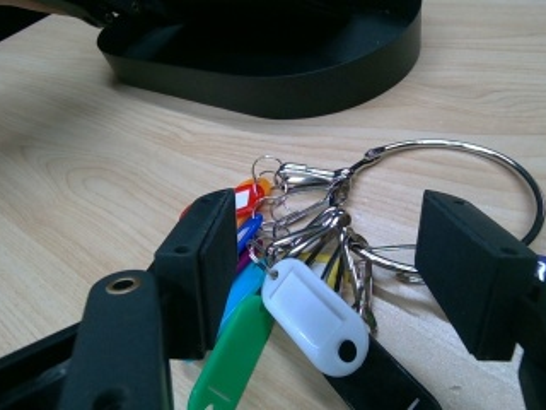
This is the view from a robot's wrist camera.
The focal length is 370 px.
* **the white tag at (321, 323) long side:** 42 millimetres
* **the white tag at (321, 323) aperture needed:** 20 millimetres
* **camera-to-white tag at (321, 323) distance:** 121 millimetres
